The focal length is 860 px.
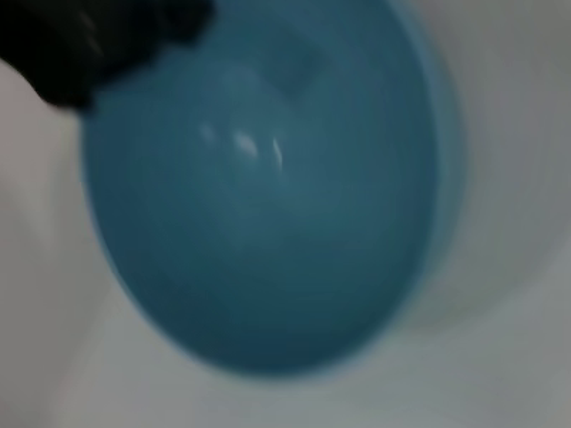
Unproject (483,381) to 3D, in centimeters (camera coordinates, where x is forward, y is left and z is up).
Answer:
(32.8, -7.7, -6.5)

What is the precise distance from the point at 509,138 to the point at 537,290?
0.06 metres

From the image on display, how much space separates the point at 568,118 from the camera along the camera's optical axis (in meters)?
0.33

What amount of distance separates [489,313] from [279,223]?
9.5 cm

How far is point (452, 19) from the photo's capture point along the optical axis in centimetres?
36.4

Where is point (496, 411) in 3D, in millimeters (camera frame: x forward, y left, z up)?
(324, -81, -76)

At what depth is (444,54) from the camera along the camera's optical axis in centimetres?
36.3

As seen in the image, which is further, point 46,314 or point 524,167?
point 46,314

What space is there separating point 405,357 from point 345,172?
0.08m

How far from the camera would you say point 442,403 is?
33.5 centimetres

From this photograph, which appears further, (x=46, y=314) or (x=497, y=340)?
(x=46, y=314)

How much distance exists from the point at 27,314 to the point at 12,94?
123 mm

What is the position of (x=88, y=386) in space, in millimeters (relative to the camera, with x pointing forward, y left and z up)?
(425, 95, -84)

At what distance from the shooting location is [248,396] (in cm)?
38.1

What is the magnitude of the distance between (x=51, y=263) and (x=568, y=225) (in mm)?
262

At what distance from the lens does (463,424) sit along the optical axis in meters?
0.33

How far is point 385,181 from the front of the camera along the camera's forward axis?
1.137 ft

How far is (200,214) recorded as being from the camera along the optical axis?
36.5 cm

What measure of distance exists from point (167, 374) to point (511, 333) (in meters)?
0.17

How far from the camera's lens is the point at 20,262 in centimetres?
46.2
